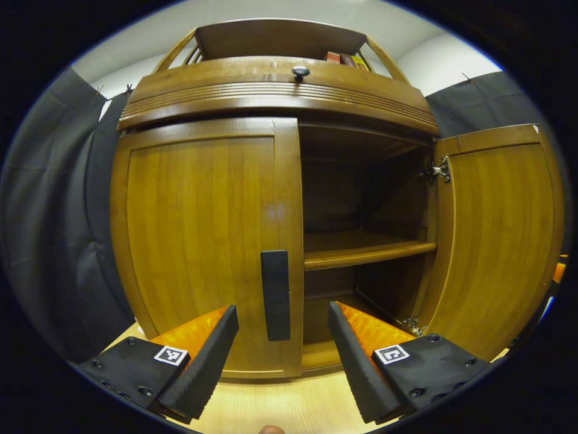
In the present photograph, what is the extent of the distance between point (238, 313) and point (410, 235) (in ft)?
1.240

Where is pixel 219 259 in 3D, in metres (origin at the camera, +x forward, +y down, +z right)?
(0.230, 0.062, -0.089)

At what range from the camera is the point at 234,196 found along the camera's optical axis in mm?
230

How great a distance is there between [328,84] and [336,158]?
302 mm

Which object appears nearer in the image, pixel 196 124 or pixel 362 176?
pixel 196 124

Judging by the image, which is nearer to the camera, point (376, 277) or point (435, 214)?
point (435, 214)

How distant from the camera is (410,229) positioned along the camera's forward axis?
36.5cm

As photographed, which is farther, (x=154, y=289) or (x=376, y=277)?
(x=376, y=277)

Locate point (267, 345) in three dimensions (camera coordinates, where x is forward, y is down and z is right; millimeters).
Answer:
(242, 231, -31)

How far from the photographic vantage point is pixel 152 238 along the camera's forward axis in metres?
0.210

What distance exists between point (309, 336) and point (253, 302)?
0.884 ft

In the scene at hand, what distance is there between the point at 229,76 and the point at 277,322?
395mm

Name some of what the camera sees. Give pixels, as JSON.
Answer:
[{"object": "light wooden floor", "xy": [270, 404]}]

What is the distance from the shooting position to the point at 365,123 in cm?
27.1

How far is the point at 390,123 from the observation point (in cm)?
26.6

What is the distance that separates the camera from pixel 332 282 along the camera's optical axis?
611 mm

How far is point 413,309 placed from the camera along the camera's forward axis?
1.065ft

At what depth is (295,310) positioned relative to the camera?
23.9 cm
